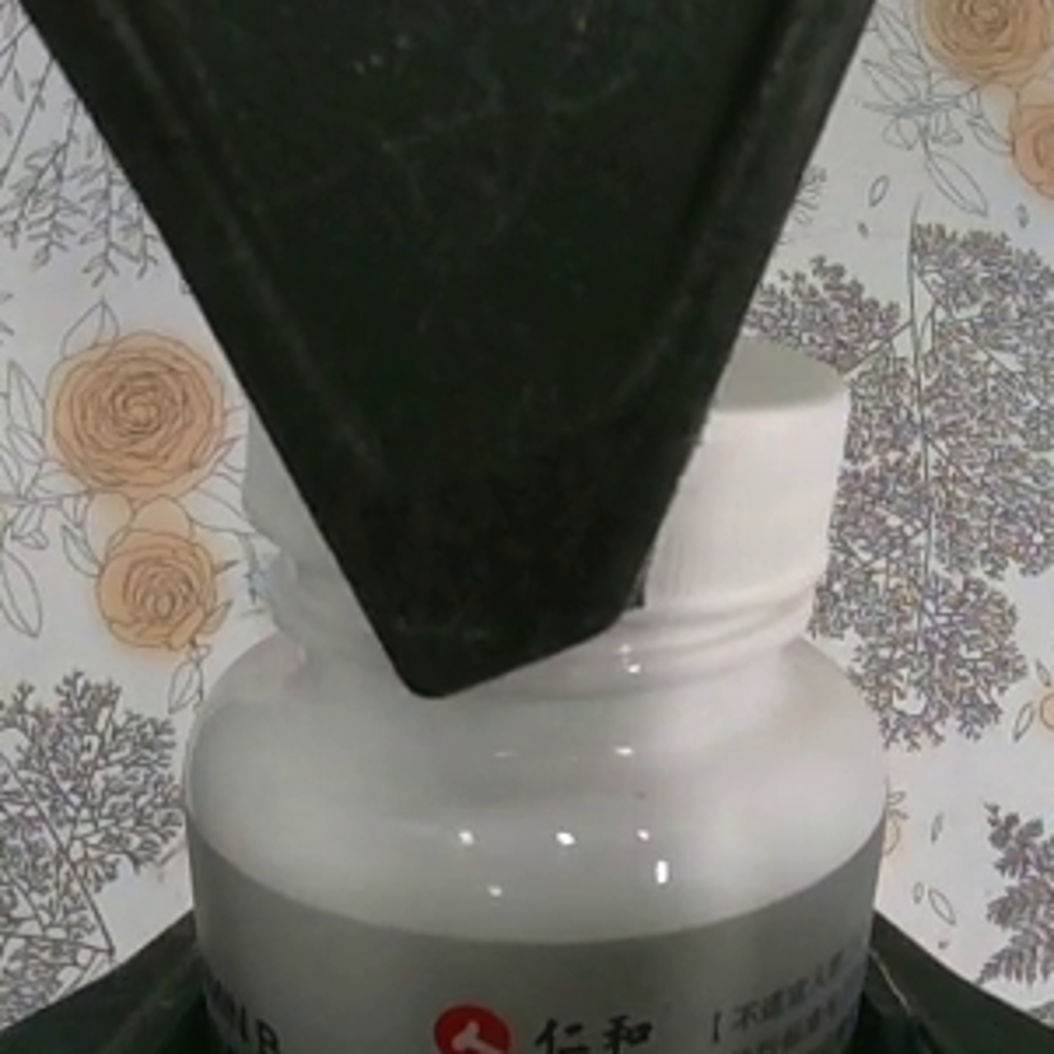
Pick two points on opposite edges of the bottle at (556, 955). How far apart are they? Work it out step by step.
Real span ≈ 4.6 cm
Endpoints: (208, 993), (869, 922)
Apparent span = √((869 - 208)² + (993 - 922)²) = 665 px
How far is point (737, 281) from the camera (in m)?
0.07
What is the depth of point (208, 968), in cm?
9.8
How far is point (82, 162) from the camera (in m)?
0.32
